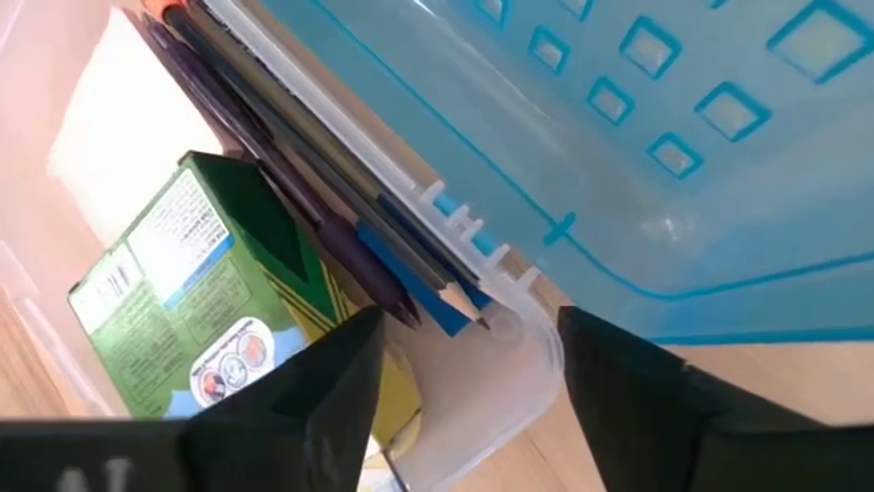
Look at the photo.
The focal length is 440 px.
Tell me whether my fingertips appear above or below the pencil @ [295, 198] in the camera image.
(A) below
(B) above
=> A
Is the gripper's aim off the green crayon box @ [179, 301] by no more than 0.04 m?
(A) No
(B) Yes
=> A
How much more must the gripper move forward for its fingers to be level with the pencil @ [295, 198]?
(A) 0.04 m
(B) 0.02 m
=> A
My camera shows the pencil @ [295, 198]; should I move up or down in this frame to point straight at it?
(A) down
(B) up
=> B
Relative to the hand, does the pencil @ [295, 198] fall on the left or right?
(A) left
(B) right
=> A
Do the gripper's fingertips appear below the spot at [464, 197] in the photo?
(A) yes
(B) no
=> A
